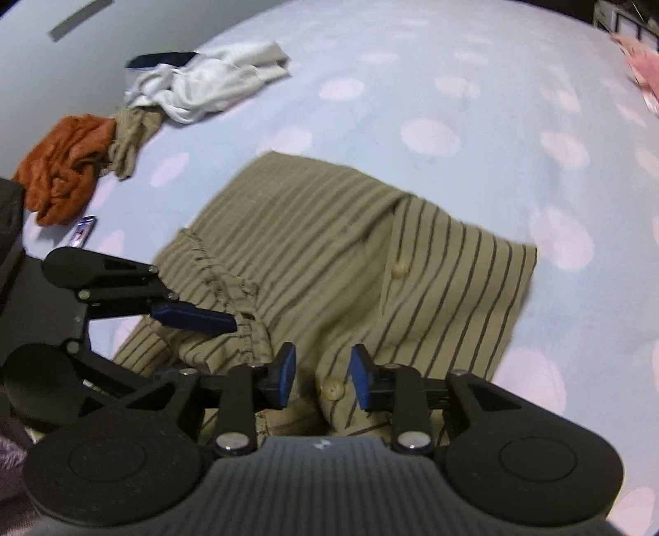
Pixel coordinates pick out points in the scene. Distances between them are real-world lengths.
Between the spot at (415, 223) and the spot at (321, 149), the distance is 7.1 inches.
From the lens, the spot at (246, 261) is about 8.9 inches away.
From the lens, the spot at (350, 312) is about 7.6 inches away.
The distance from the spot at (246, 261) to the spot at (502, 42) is 27.6 inches.
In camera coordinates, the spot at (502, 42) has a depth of 17.1 inches.
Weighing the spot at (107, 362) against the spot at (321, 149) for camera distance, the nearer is the spot at (107, 362).
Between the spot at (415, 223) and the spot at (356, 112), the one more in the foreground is the spot at (415, 223).
